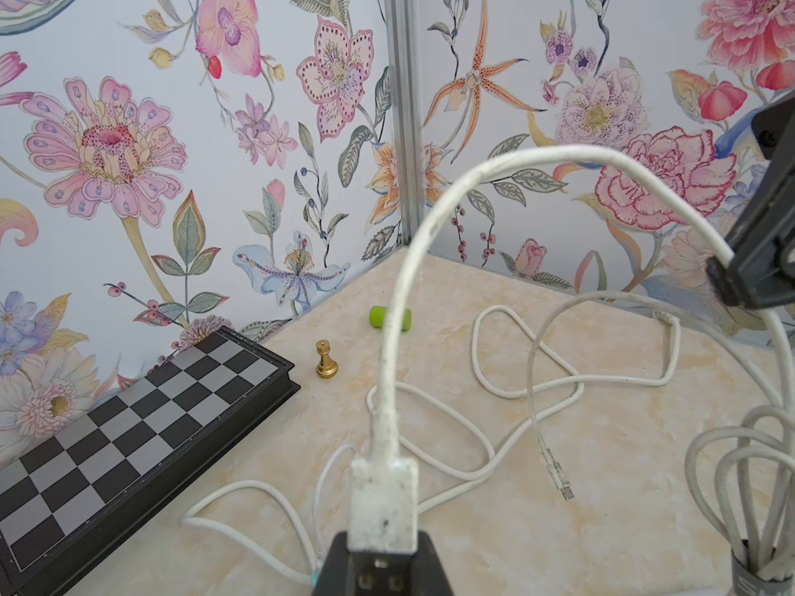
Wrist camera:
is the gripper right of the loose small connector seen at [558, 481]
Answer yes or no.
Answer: No.
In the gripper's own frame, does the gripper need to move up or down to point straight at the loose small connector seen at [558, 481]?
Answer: Down.
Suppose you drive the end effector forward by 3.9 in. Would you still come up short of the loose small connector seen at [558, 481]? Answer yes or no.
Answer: Yes.
